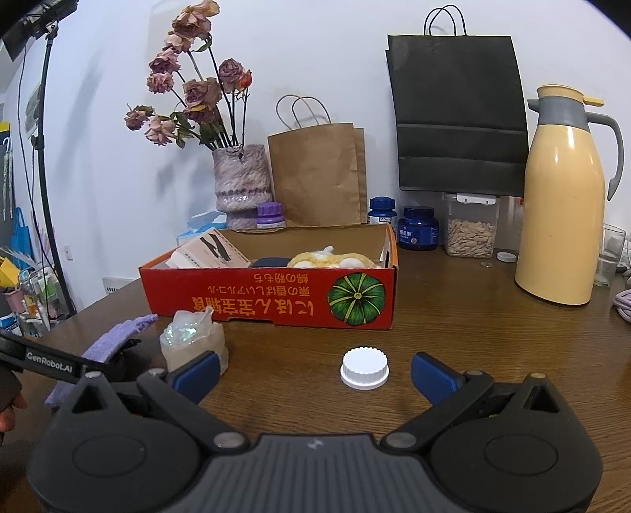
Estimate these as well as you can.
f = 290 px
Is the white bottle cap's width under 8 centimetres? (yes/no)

Yes.

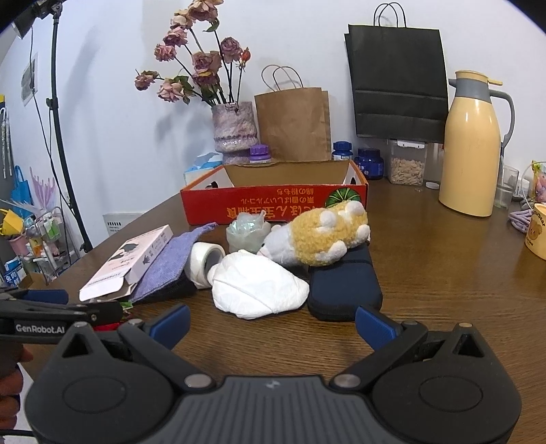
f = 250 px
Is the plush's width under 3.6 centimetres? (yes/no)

No.

